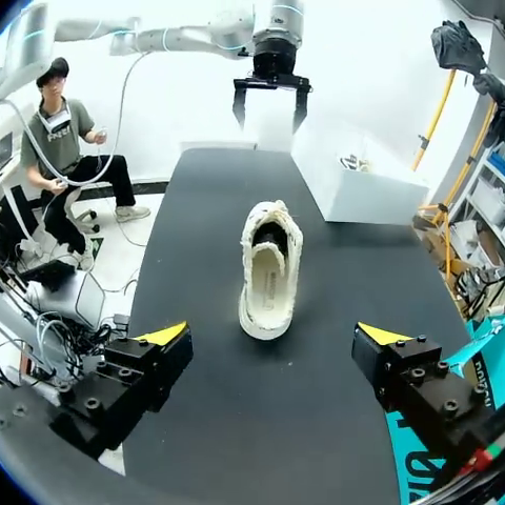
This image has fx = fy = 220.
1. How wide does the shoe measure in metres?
0.075 m
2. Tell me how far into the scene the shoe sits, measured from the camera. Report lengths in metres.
0.319 m
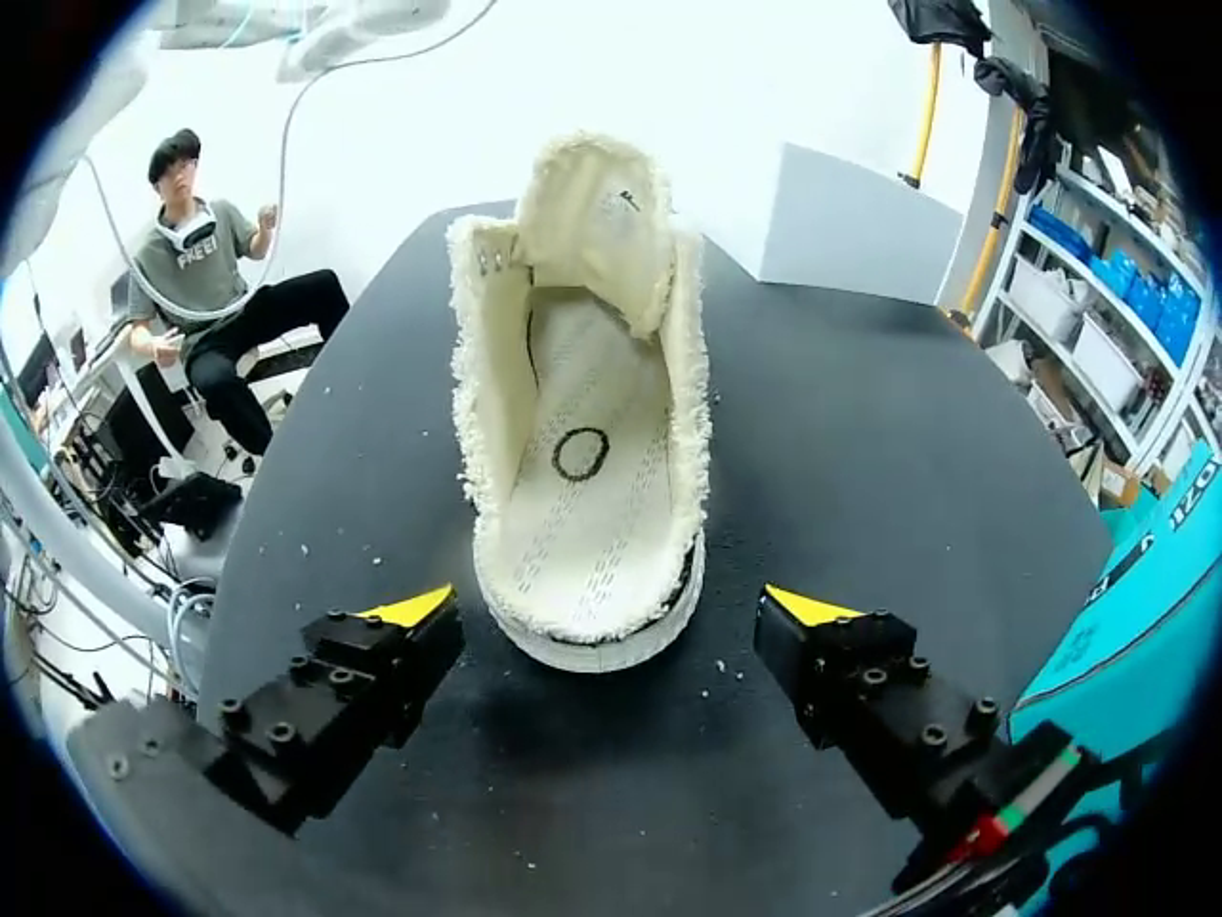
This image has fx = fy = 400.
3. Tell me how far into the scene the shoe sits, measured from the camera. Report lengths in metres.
0.206 m
